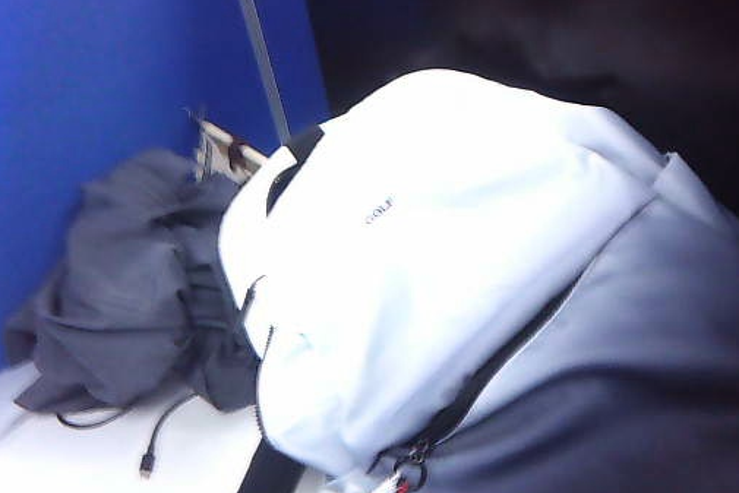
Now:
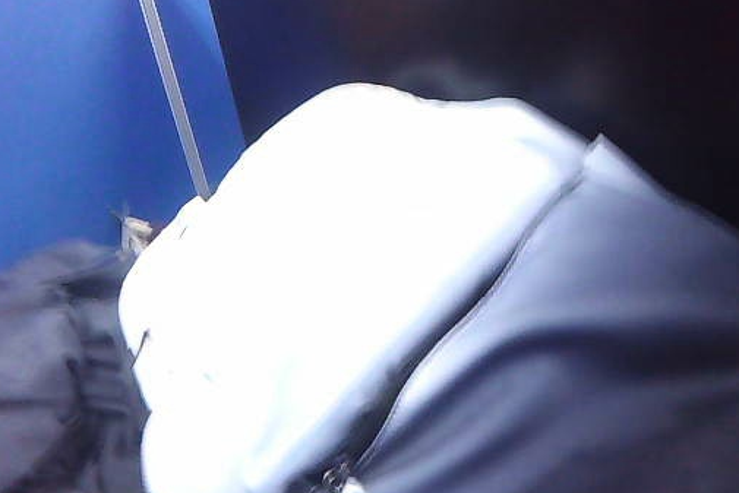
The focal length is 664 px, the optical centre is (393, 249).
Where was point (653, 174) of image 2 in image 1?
[717, 183]
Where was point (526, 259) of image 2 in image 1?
[589, 284]
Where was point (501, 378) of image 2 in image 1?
[557, 393]
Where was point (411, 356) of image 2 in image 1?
[483, 362]
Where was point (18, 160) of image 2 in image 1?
[105, 74]
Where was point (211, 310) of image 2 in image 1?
[308, 282]
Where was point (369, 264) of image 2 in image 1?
[450, 269]
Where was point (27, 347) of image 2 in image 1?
[144, 281]
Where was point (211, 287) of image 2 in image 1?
[307, 260]
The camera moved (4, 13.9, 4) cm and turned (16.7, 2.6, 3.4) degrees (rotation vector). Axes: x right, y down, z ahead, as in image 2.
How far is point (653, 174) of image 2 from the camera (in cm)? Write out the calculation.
In image 1: (717, 183)
Lens distortion: small
Corrected for the turn = (717, 183) rotated by (-16.7, -2.6, -3.4) degrees = (685, 359)
Disparity in y = 359 - 174 = 185 px
Pixels from centre = 359 - 249 = 110 px
Depth = (focal length × move down - pixels from centre × move ahead) / disparity = (664 × 13.9 - 110 × 4) / 185 = (9229.6 - 440) / 185 = 8789.6 / 185 = 47.5 cm
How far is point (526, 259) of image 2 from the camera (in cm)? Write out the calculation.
In image 1: (589, 284)
Lens distortion: small
Corrected for the turn = (589, 284) rotated by (-16.7, -2.6, -3.4) degrees = (574, 473)
Disparity in y = 473 - 259 = 214 px
Pixels from centre = 473 - 249 = 224 px
Depth = (focal length × move down - pixels from centre × move ahead) / disparity = (664 × 13.9 - 224 × 4) / 214 = (9229.6 - 896) / 214 = 8333.6 / 214 = 38.9 cm
